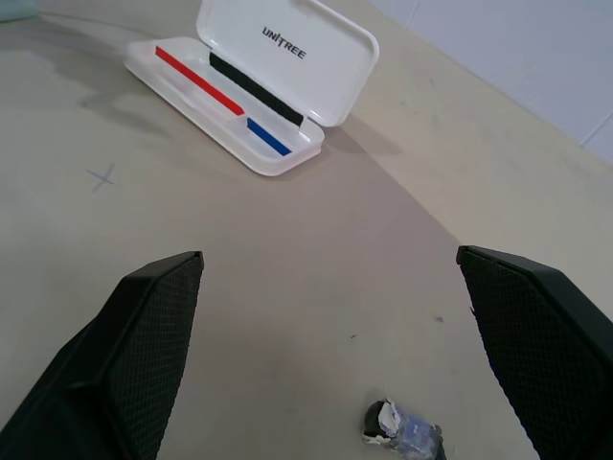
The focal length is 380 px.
What's the z-distance of the point at <102, 41> from the camera?
a) 7.0 inches
b) 3.3 inches
c) 1.5 inches
d) 14.8 inches
Answer: d
Find the distance between the point at <109, 109> and the camera.
a) 12.5 inches
b) 8.3 inches
Answer: a
Quick sanity check: the point at <190, 154> more than 17 inches out from the camera?
a) Yes
b) No
Answer: b
For this photo, is the point at <224, 107> or the point at <141, 271> closer to the camera?
a) the point at <224, 107>
b) the point at <141, 271>
Answer: b
What depth would a depth sensor at the camera report for the point at <153, 362>?
a) 9.6 inches
b) 5.1 inches
c) 2.8 inches
Answer: c
What's the distance from my viewpoint to the point at <108, 328>?
a) 1.2 inches
b) 5.3 inches
c) 2.5 inches
d) 11.4 inches
Answer: c
What is the direct line distance between the point at <108, 328> and the point at <153, 362>, in inches?
Answer: 0.5 inches
